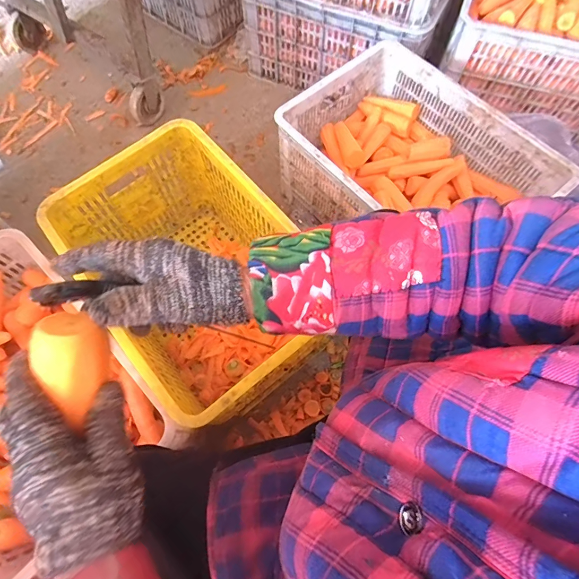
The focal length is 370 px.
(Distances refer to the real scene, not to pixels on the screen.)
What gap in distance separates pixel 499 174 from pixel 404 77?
319mm

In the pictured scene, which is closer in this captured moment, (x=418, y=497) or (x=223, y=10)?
(x=418, y=497)

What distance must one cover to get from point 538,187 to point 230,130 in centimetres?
83.3

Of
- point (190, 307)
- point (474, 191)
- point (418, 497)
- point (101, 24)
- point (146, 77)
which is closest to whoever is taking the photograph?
point (418, 497)

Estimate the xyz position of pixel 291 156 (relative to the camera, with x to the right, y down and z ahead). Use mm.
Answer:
(1, -307, 875)

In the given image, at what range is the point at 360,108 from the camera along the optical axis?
3.204ft

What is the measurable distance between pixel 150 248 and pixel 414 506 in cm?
23.3

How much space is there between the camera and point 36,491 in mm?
212

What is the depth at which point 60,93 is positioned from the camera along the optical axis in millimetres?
1241

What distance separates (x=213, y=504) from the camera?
14.87 inches

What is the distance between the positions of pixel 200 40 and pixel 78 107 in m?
0.461

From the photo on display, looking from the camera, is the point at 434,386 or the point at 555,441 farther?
the point at 434,386

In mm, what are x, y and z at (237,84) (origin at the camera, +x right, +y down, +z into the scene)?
(-171, -659, 1217)

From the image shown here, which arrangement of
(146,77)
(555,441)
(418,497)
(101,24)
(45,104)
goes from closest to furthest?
1. (555,441)
2. (418,497)
3. (146,77)
4. (45,104)
5. (101,24)

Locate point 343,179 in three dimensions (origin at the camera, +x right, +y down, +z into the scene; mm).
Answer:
(104, -214, 742)

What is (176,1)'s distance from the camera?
120.8cm

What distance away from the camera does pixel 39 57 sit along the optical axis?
126.3 cm

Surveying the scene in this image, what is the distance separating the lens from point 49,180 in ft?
3.543

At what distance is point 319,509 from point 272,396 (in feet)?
2.151

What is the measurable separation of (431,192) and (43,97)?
124.6 cm

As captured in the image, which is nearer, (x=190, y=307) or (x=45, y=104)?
(x=190, y=307)

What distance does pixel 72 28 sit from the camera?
1046 mm

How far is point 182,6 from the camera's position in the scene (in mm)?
1211
